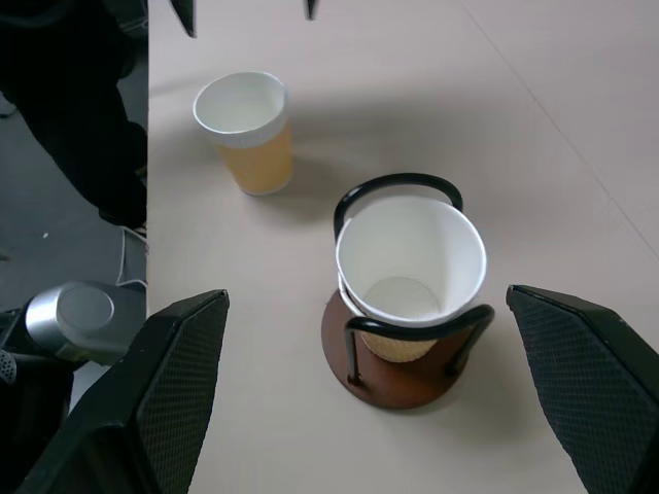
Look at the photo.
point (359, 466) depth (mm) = 254
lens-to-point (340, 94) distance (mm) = 440
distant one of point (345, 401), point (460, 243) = point (345, 401)
